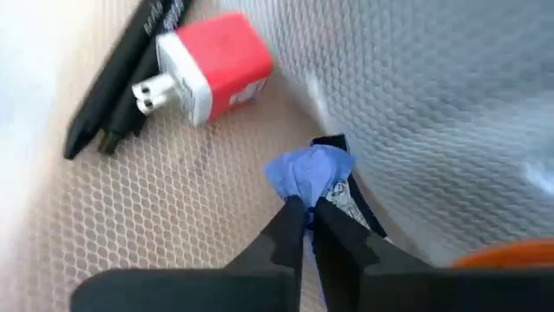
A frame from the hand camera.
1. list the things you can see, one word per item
sticks, plug, packet, gripper
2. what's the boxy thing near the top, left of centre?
It's a USB-style wall charger with its prongs pointing left.
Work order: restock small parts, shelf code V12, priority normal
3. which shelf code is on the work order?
V12
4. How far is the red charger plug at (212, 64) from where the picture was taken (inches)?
4.6 inches
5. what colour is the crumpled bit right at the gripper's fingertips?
light blue
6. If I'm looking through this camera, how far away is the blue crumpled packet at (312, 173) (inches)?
4.1 inches
